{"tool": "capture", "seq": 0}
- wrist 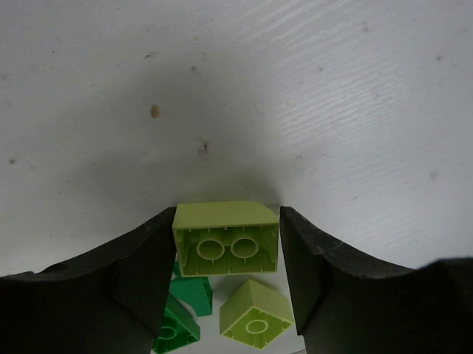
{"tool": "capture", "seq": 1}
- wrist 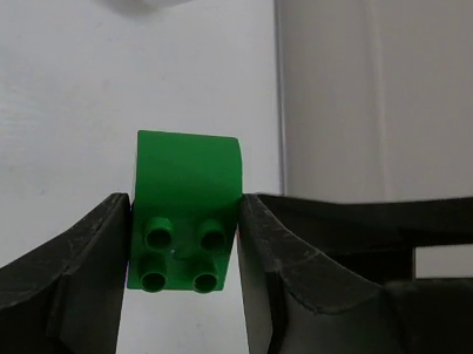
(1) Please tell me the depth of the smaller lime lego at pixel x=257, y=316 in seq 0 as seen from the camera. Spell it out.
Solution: seven inches
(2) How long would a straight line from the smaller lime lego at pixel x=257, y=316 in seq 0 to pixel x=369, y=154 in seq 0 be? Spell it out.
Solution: four inches
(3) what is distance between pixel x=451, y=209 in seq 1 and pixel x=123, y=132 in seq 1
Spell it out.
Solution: thirteen inches
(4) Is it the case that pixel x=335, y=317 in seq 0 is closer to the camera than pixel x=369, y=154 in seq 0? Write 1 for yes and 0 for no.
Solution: 1
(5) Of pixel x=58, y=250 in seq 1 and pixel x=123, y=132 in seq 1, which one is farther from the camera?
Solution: pixel x=123, y=132 in seq 1
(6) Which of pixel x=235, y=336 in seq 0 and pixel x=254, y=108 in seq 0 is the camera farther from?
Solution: pixel x=235, y=336 in seq 0
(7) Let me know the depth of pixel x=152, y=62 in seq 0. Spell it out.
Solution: four inches
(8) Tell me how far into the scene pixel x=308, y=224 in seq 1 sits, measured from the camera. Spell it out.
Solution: nine inches
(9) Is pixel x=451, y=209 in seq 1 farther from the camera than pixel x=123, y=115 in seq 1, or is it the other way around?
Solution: pixel x=123, y=115 in seq 1
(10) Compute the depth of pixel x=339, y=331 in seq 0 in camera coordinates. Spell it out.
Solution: three inches
